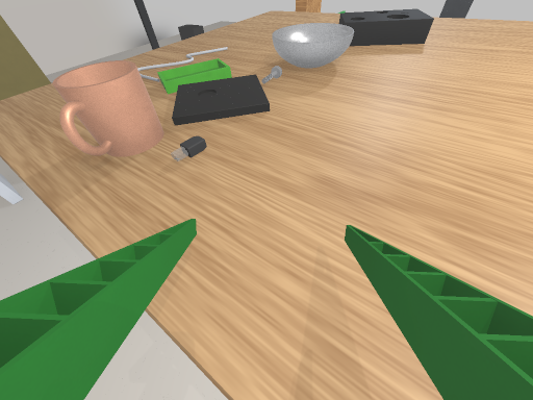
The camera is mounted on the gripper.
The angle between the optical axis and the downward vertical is 42 degrees.
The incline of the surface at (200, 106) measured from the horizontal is 0 degrees.
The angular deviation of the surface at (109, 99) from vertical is 1 degree.
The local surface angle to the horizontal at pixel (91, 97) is 90 degrees.
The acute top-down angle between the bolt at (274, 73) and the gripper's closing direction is 62 degrees.
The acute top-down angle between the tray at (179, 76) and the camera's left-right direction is 28 degrees.
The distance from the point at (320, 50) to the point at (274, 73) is 8 centimetres.
